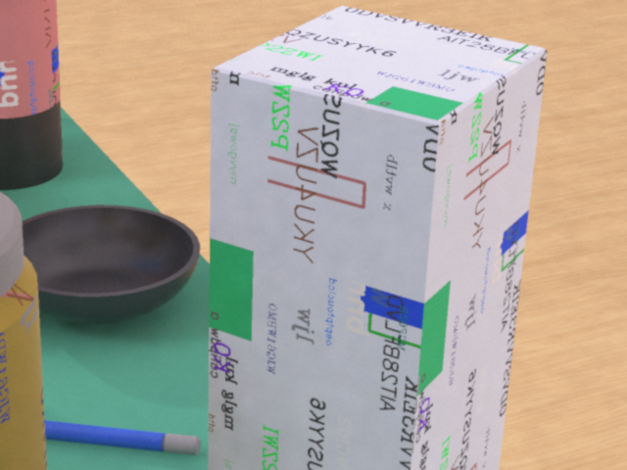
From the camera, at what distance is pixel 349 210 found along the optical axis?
35.8 centimetres

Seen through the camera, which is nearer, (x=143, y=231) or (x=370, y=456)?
(x=370, y=456)

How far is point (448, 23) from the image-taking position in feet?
11.864

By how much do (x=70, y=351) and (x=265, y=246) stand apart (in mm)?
250

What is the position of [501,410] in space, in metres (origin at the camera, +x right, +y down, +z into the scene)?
(0.057, 0.053, 0.435)

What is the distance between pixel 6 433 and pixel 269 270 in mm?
81

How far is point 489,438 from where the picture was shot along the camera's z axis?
1.417ft

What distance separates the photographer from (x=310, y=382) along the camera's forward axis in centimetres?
38.6

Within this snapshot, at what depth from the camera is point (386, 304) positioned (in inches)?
14.30

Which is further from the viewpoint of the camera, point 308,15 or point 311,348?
point 308,15

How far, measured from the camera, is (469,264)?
0.379 metres

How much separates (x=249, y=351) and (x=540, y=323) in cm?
189.5

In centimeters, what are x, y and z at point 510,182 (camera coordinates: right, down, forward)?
(5.3, -1.4, 39.0)

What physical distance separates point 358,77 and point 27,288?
10.4 cm

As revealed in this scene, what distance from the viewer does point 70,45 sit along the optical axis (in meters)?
3.349

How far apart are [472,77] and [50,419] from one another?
0.871ft

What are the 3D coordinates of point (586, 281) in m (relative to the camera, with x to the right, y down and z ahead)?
(0.451, 0.077, 2.382)

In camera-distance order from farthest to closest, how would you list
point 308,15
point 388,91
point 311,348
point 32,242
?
point 308,15 > point 32,242 > point 311,348 > point 388,91

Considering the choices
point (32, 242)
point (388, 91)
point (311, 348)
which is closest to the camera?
point (388, 91)

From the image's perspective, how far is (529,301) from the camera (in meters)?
2.313

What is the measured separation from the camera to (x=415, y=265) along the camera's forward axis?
35.4 cm

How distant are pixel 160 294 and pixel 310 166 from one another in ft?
0.854

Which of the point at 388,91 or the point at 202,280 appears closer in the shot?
the point at 388,91
